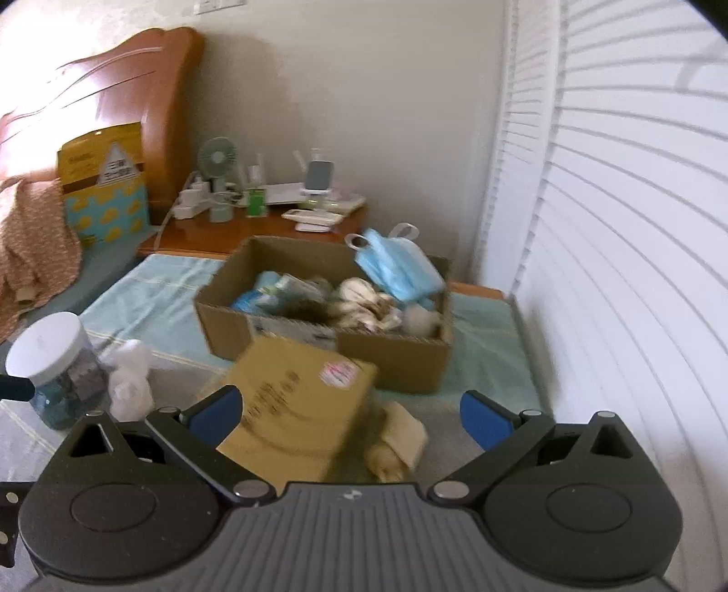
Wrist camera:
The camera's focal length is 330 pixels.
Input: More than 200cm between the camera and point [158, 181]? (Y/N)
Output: N
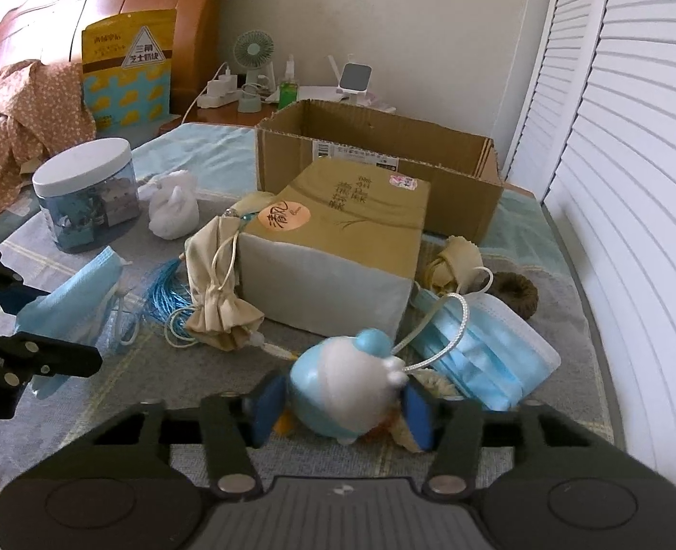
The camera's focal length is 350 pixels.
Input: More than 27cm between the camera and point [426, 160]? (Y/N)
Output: Y
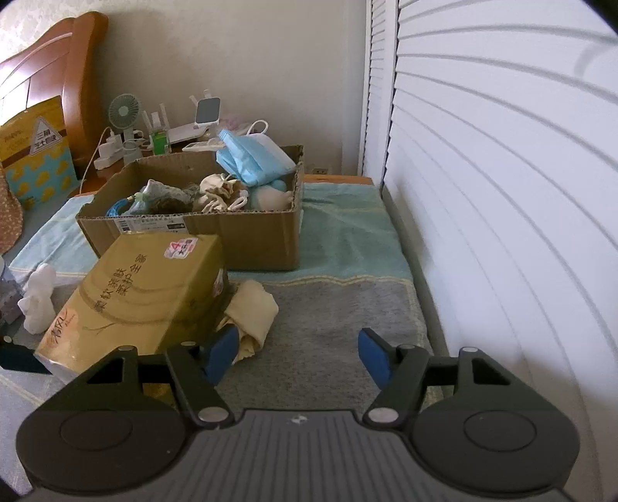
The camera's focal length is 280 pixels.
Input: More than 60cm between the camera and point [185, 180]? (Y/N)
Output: N
